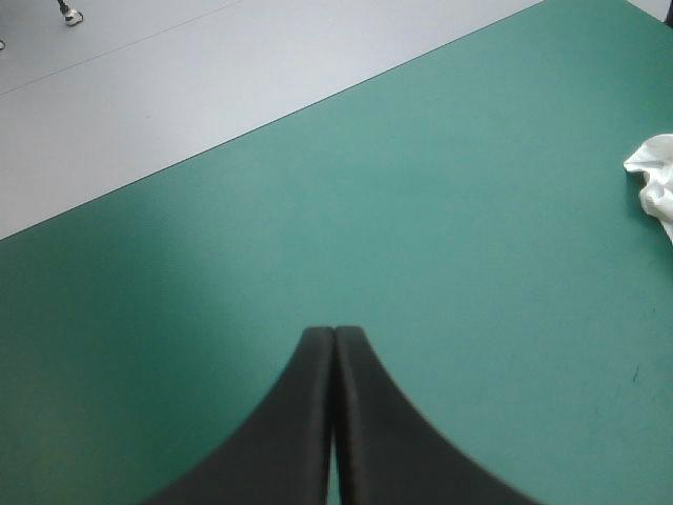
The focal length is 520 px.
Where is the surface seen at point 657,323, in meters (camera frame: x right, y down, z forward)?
(0.316, 0.094, 0.510)

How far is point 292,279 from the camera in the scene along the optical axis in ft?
1.918

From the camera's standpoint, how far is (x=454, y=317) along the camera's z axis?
53.4 cm

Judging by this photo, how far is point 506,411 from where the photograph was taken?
47.5 centimetres

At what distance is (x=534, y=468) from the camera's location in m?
0.447

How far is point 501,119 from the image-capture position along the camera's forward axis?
0.692 m

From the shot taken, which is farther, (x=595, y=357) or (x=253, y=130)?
(x=253, y=130)

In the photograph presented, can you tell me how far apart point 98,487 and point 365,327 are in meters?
0.287

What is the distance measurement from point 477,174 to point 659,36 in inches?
14.78

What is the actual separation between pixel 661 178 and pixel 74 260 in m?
0.693

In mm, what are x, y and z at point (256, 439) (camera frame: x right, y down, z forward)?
(-11, 30, 73)

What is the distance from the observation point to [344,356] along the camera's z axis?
0.328 ft

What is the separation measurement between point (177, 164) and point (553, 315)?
0.501 meters

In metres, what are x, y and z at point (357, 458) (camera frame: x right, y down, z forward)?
(0.003, 0.031, 0.069)

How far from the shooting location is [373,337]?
53.1cm

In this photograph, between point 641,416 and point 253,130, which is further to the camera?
point 253,130

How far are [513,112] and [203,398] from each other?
522 mm

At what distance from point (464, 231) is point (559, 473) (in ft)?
0.842

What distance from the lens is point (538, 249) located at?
1.873ft

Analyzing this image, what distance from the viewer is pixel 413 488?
6.1 centimetres
